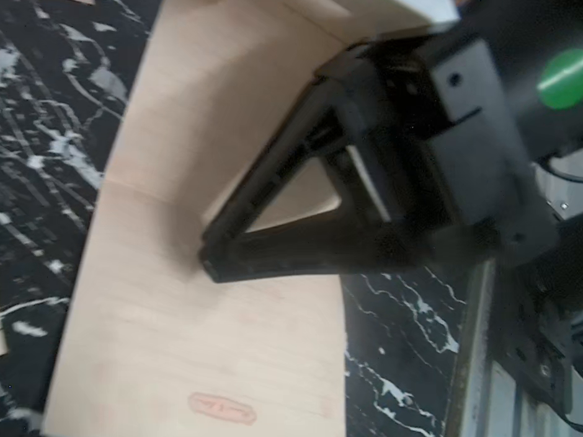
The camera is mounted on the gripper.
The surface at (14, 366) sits 0.125 meters from the camera.
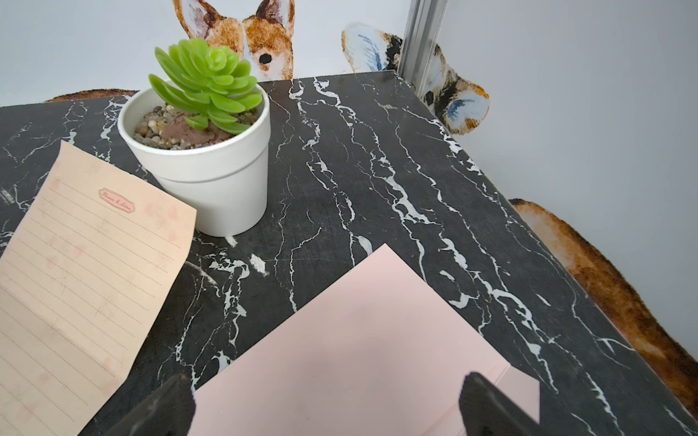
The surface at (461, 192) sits 0.279 meters from the camera.
